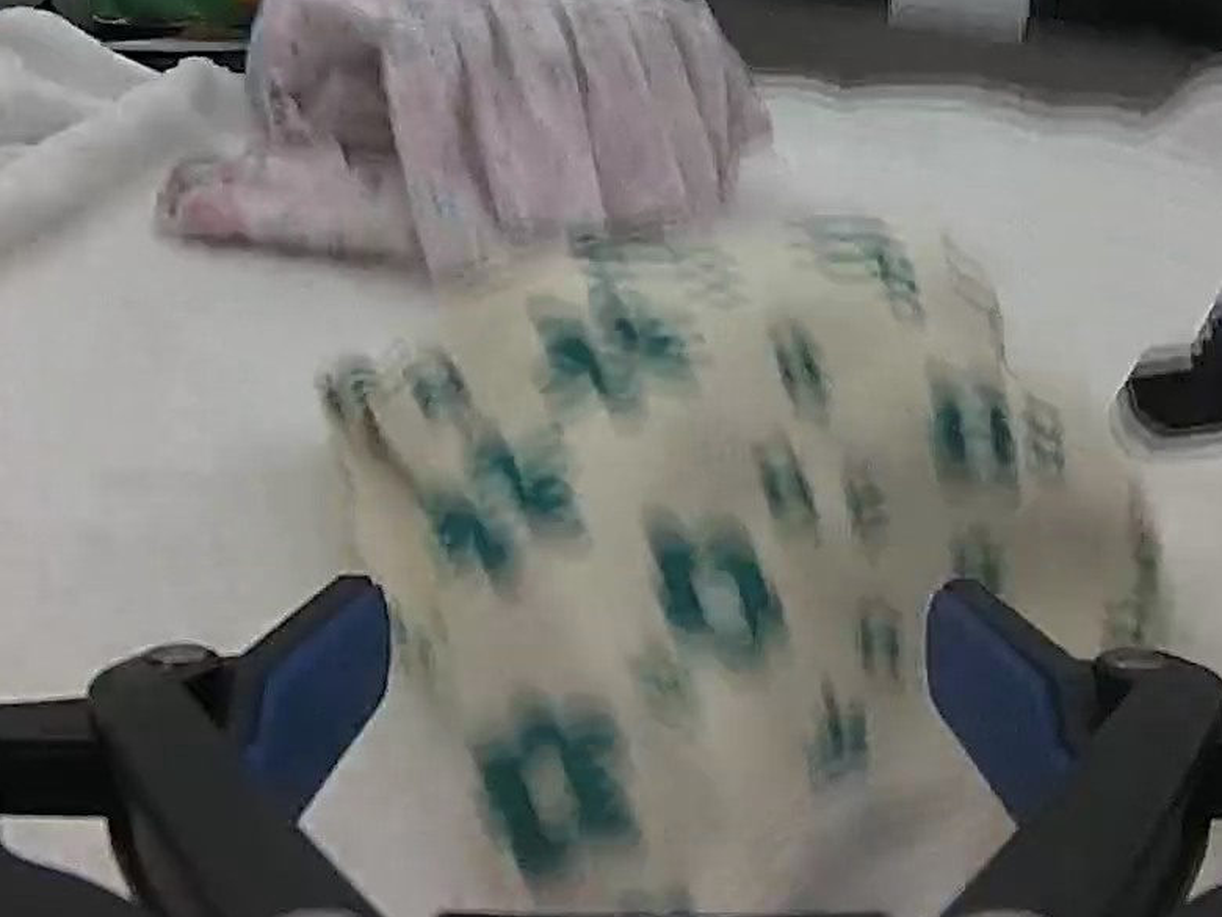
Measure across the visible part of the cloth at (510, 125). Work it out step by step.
Real span: about 24.3 cm
Endpoints: (259, 129), (767, 122)
Span in the image = sqrt((767 - 259)^2 + (129 - 122)^2) = 508 px
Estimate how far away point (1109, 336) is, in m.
0.47
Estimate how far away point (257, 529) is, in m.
0.27
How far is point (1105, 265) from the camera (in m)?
0.55
